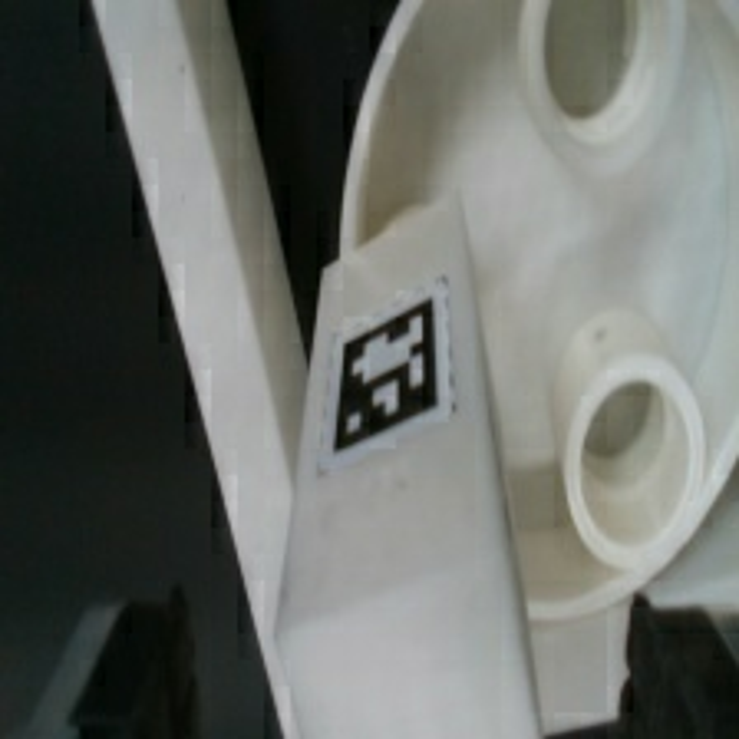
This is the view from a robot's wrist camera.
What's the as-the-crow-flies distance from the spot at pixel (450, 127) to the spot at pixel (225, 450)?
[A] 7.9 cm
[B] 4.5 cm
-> A
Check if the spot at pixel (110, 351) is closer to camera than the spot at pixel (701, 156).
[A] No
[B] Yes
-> A
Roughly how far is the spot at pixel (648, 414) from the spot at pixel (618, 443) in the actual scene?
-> 0.9 cm.
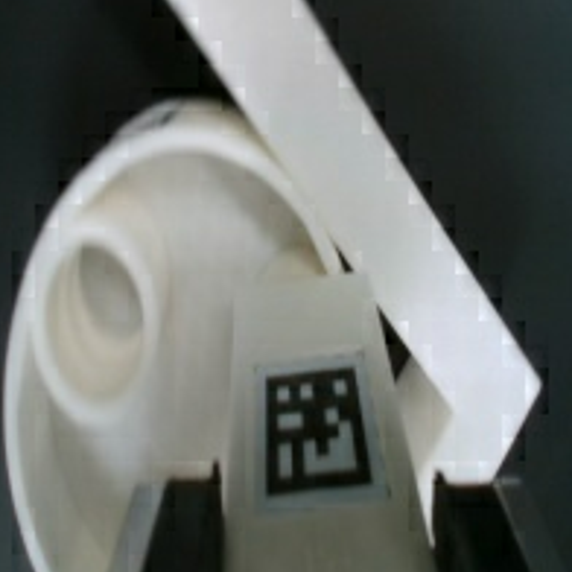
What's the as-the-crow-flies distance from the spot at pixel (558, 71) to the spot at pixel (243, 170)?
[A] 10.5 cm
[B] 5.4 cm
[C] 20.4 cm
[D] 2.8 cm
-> A
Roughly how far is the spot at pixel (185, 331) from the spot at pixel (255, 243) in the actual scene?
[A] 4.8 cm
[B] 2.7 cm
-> B
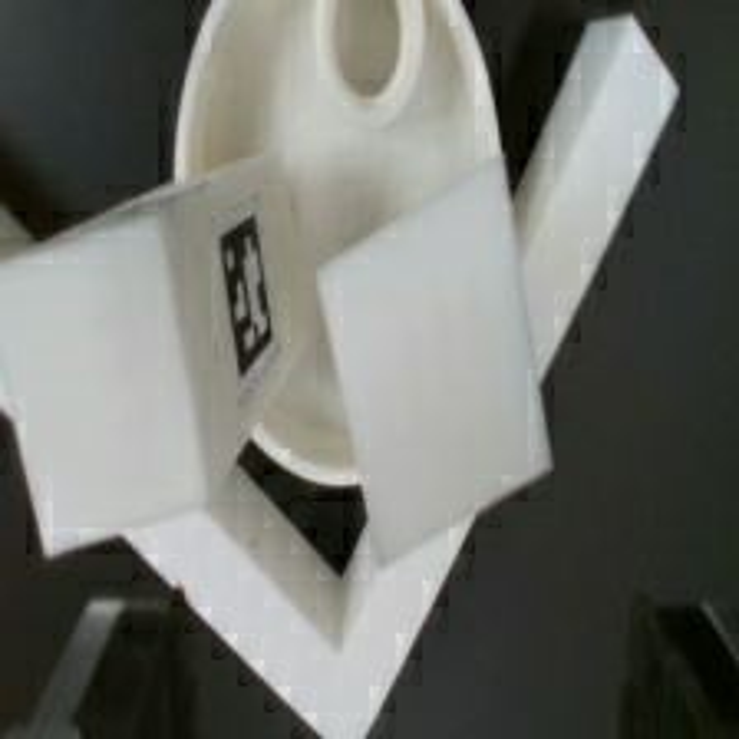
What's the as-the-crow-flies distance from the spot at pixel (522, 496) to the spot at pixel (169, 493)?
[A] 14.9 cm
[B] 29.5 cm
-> A
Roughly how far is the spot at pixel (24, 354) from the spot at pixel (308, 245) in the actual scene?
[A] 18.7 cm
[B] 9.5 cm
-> B
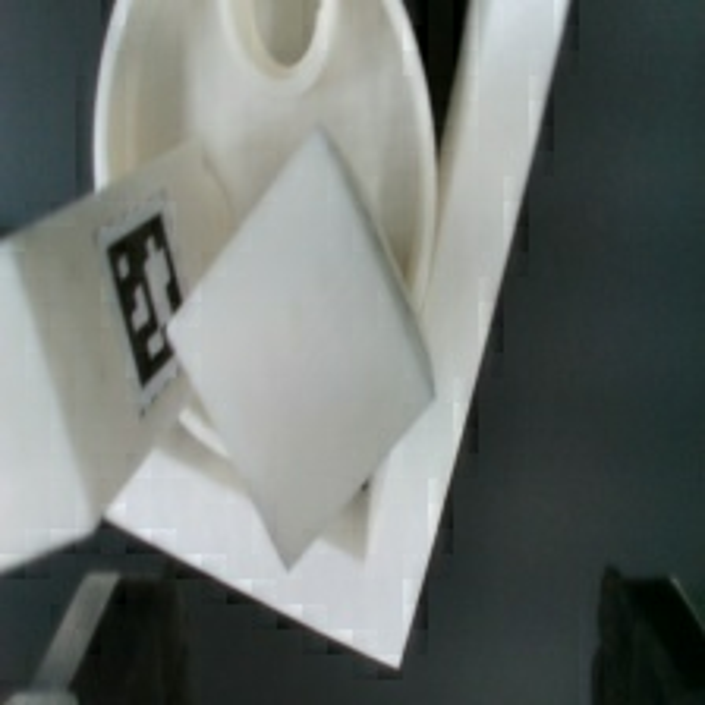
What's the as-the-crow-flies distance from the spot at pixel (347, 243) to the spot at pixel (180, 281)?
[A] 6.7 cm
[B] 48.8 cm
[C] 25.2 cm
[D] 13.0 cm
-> A
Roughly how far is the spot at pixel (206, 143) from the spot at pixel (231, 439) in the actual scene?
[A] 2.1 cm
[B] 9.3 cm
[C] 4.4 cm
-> B
